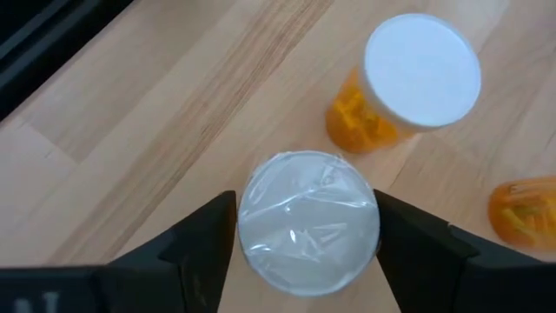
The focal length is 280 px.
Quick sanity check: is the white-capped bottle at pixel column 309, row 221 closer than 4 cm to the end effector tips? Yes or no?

Yes

